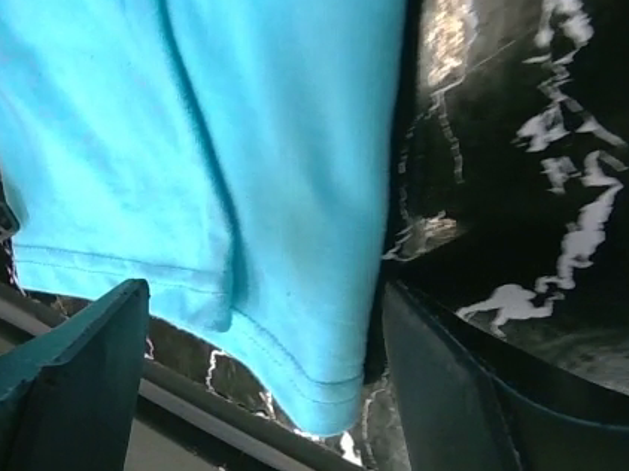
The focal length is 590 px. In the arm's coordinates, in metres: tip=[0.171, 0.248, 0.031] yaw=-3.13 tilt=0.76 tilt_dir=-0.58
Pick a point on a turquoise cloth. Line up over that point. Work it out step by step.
Turquoise cloth: pixel (178, 23)
Spot straight below the gripper: (287, 278)
Gap right in the picture ≈ -0.036 m
Gap up in the picture ≈ 0.061 m
Picture right, in the arm's axes = (cos(yaw), sin(yaw)) = (cos(-3.13), sin(-3.13)) = (-1.000, -0.012)
Picture up, in the arm's axes = (-sin(yaw), cos(yaw)) = (0.012, -1.000)
Move = gap right * picture right + gap up * picture up = -0.036 * (-1.000, -0.012) + 0.061 * (0.012, -1.000) = (0.037, -0.061) m
Goal = tip + move = (0.171, 0.248) + (0.037, -0.061) = (0.208, 0.187) m
Length of the move = sqrt(0.037^2 + (-0.061)^2) = 0.071 m
Lined up already (within 0.02 m)? 0.071 >= 0.02, so no
